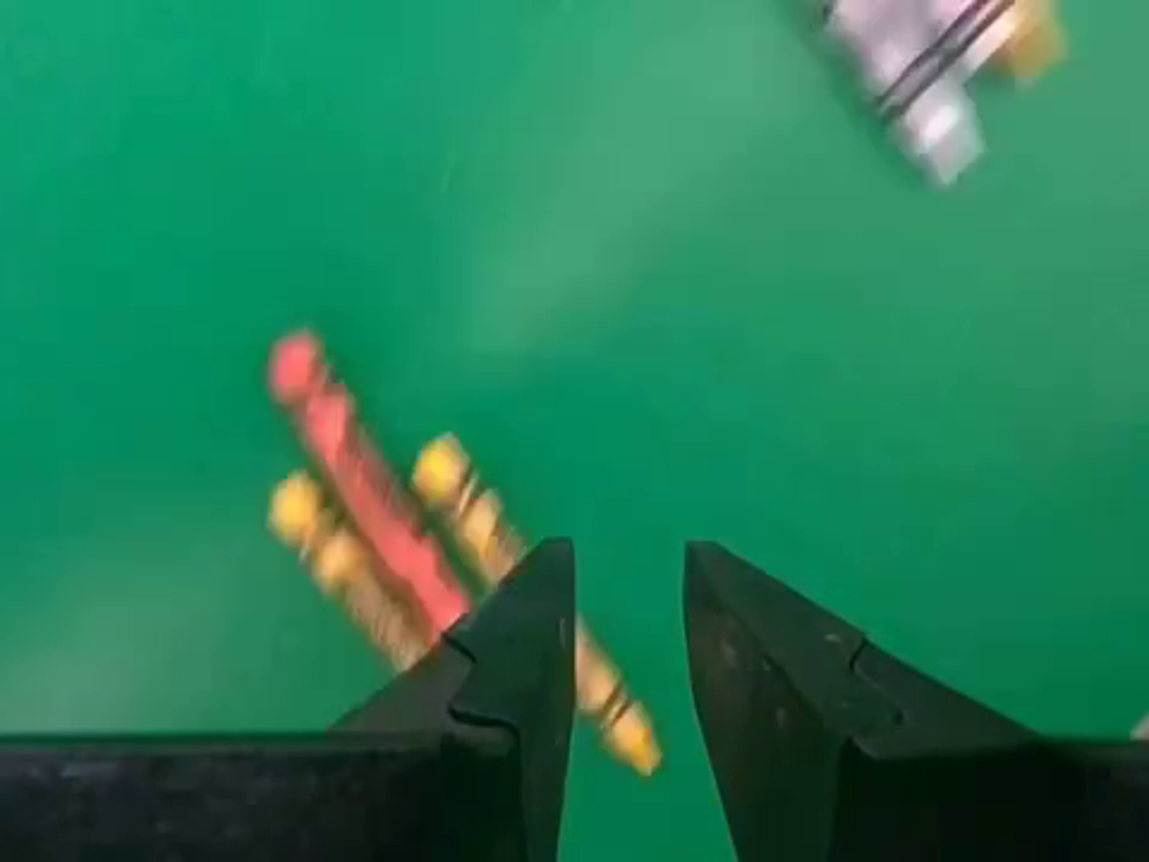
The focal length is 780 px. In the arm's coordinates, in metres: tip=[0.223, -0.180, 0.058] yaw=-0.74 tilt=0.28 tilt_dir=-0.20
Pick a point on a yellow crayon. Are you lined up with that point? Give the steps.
Yellow crayon: at (467, 504)
Where the gripper would land: (539, 469)
Gap right in the image ≈ -0.016 m
Gap up in the image ≈ -0.006 m
Image right, in the arm's axes = (cos(yaw), sin(yaw)) = (cos(-0.74), sin(-0.74)) = (0.738, -0.674)
Image up, in the arm's axes = (-sin(yaw), cos(yaw)) = (0.674, 0.738)
Move = gap right × image right + gap up × image up = -0.016 × (0.738, -0.674) + (-0.006) × (0.674, 0.738) = (-0.016, 0.006) m
Target = tip + move = (0.223, -0.180) + (-0.016, 0.006) = (0.207, -0.174) m
Length of the move = √((-0.016)² + 0.006²) = 0.017 m
Lined up (within 0.02 m)? 0.017 < 0.02, so yes
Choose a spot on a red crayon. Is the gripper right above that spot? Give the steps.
Red crayon: at (312, 396)
Where the gripper would land: (539, 469)
Gap right in the image ≈ -0.046 m
Gap up in the image ≈ 0.018 m
Image right, in the arm's axes = (cos(yaw), sin(yaw)) = (cos(-0.74), sin(-0.74)) = (0.738, -0.674)
Image up, in the arm's axes = (-sin(yaw), cos(yaw)) = (0.674, 0.738)
Move = gap right × image right + gap up × image up = -0.046 × (0.738, -0.674) + 0.018 × (0.674, 0.738) = (-0.022, 0.044) m
Target = tip + move = (0.223, -0.180) + (-0.022, 0.044) = (0.201, -0.136) m
Length of the move = √((-0.022)² + 0.044²) = 0.049 m
Lined up (within 0.02 m)? 0.049 ≥ 0.02, so no
